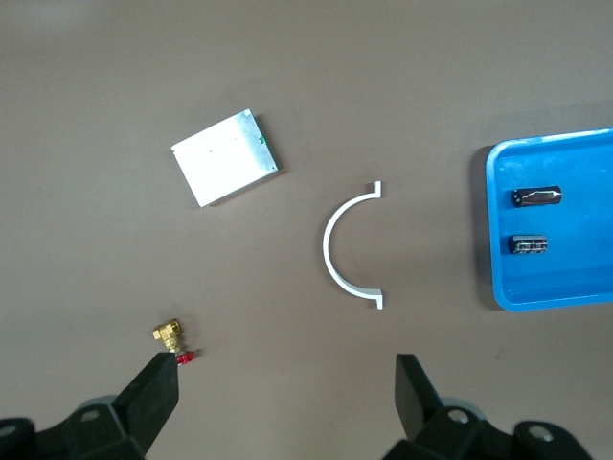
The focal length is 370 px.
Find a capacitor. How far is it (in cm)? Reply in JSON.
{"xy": [536, 197], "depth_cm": 55.3}
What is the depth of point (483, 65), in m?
0.560
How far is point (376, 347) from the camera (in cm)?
61.4
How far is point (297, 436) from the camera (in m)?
0.636
